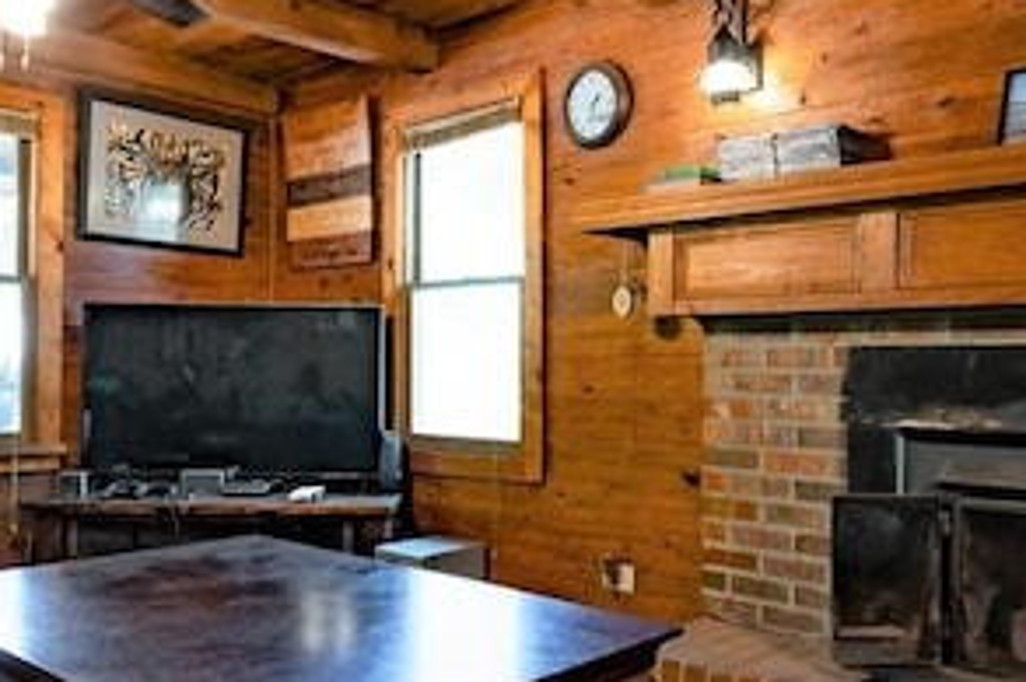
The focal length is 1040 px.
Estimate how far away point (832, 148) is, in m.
2.77
